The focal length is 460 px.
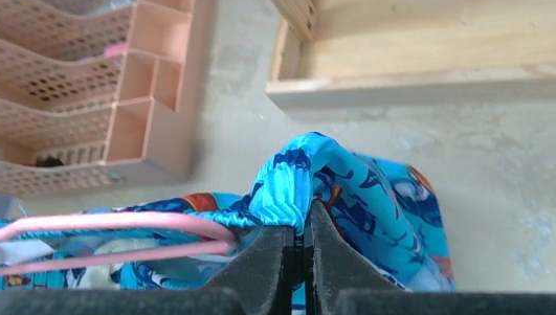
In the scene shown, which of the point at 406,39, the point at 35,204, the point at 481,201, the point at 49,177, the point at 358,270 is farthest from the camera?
the point at 35,204

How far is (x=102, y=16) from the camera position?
0.690m

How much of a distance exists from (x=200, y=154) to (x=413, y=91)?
0.295m

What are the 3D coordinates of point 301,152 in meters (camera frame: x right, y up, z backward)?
(0.007, 0.002, -0.142)

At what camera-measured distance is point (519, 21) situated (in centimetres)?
48.8

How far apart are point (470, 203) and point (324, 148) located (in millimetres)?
357

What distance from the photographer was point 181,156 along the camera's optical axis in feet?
2.006

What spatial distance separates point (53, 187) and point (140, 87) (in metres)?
0.205

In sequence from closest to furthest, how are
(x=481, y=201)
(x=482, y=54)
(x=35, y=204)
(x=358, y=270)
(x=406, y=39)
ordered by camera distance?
1. (x=358, y=270)
2. (x=481, y=201)
3. (x=482, y=54)
4. (x=406, y=39)
5. (x=35, y=204)

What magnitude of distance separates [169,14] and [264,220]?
607 millimetres

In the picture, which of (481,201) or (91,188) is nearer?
(481,201)

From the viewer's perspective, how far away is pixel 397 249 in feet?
0.660

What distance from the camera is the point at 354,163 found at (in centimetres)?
16.3

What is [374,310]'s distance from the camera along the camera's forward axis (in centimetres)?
3.3

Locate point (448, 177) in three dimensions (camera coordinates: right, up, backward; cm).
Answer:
(18.0, -2.1, -47.0)

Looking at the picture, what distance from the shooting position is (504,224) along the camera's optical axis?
0.431m

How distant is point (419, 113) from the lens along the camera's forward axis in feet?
1.666

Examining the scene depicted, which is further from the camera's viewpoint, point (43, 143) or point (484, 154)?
point (43, 143)

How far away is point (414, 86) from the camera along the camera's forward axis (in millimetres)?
471

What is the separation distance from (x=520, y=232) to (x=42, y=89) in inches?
27.77

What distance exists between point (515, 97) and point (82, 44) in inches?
25.10

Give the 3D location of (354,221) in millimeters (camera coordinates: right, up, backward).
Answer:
(31, -26, -182)
